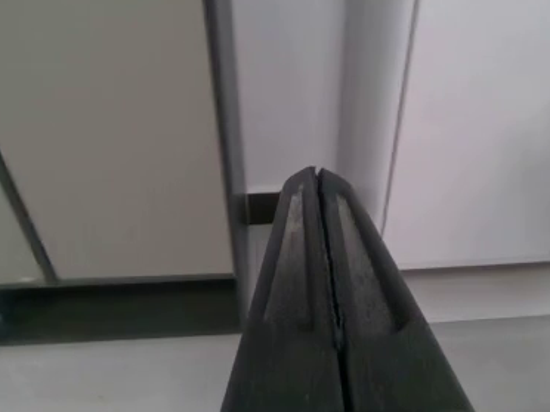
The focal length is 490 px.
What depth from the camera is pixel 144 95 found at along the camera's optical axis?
367 millimetres

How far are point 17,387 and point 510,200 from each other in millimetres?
553

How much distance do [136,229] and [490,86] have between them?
0.330m

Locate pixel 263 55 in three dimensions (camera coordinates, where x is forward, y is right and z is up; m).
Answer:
(0.571, -0.013, 0.178)

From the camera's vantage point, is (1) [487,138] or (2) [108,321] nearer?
(1) [487,138]

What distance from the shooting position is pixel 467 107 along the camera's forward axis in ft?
1.264

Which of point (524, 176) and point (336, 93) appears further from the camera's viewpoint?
point (336, 93)

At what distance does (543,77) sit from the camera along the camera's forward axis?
1.220ft

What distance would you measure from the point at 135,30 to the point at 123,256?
0.229 meters

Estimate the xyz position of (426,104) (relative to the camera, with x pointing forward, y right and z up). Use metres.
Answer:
(0.381, 0.120, 0.081)

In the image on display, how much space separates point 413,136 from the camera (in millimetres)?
402

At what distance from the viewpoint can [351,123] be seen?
0.535m

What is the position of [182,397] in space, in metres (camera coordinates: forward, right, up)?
(0.518, -0.099, -0.207)

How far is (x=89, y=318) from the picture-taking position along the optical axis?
1.887 ft

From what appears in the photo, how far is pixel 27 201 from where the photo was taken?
0.425 m

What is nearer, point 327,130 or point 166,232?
point 166,232

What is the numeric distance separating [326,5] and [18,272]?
431 mm

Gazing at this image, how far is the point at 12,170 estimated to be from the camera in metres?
0.402

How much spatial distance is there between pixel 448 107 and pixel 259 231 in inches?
16.14

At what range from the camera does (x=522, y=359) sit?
0.544 metres

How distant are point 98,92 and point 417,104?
0.247 m
